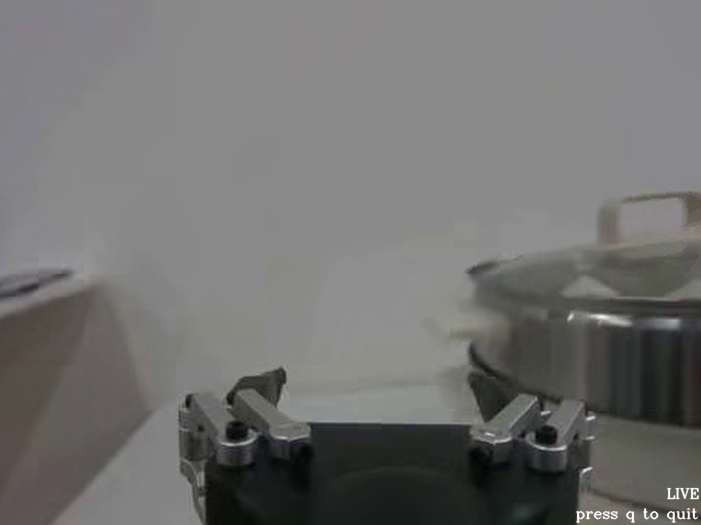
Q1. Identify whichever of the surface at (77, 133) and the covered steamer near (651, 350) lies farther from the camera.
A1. the surface at (77, 133)

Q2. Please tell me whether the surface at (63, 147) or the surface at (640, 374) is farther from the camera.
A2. the surface at (63, 147)

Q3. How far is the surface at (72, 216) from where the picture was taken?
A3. 0.71 meters

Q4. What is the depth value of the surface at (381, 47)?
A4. 0.70 meters

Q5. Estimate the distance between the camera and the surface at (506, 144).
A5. 0.71 meters

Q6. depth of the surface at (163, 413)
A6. 0.69 meters

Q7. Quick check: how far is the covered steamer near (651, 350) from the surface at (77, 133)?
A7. 0.76 meters

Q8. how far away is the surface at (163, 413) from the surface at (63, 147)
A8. 0.42 meters

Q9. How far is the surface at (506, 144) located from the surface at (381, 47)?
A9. 0.24 meters

